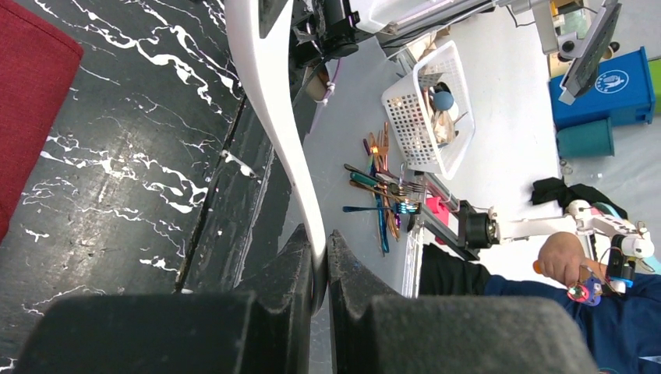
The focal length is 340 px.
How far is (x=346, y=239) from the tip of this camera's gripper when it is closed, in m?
0.467

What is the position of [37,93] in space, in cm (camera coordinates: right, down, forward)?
(-23.3, -7.8, 27.1)

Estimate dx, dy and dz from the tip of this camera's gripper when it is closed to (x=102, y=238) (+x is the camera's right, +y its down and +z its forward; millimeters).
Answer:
(-206, 28, 164)

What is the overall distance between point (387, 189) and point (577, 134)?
1818 mm

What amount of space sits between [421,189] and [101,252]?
0.709 m

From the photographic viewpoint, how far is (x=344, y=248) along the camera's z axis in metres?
0.110

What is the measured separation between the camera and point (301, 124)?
1.794ft

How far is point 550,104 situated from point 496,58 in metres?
0.412

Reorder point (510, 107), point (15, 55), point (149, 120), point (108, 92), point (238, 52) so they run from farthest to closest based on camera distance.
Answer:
point (510, 107) > point (149, 120) > point (108, 92) > point (15, 55) > point (238, 52)

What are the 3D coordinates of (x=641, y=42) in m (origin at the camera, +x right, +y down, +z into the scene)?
(1.744, -0.814, 1.838)

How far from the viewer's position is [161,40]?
1.245ft

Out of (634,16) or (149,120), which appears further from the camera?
(634,16)

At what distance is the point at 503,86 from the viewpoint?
1.693 m

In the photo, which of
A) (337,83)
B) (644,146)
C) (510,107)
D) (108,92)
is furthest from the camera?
(644,146)

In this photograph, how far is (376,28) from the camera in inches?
17.65

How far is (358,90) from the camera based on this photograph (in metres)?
0.691

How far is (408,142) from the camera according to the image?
76.7cm

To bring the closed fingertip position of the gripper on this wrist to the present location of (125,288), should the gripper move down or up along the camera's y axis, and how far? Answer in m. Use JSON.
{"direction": "down", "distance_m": 0.078}

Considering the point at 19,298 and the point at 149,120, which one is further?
the point at 149,120

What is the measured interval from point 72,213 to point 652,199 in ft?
7.956

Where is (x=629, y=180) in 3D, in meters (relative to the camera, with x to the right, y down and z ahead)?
(1.671, -0.054, 1.823)

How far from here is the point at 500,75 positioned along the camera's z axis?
1713 millimetres

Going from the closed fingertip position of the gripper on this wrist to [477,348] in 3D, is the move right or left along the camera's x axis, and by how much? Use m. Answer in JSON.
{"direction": "right", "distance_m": 0.016}

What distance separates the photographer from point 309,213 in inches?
4.34

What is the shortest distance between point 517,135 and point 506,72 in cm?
33.8

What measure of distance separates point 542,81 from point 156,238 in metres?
2.013

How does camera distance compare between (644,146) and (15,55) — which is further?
(644,146)
